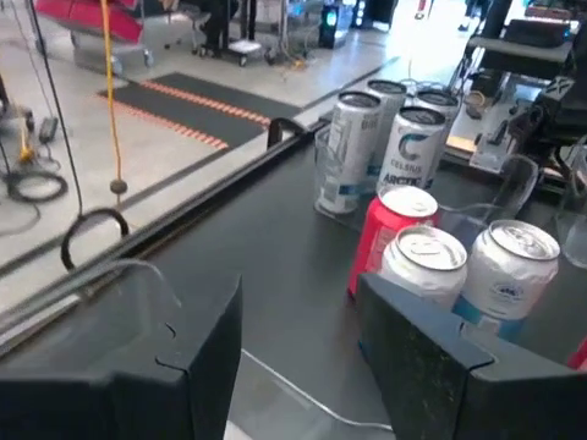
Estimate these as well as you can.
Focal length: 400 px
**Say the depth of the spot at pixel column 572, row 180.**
Roughly 574 millimeters.

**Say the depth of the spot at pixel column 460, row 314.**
Roughly 368 millimeters.

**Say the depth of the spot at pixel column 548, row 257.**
Roughly 323 millimeters.

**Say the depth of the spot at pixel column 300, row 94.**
Roughly 3537 millimeters.

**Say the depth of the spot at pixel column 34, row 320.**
Roughly 351 millimeters.

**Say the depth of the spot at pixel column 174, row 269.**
Roughly 436 millimeters.

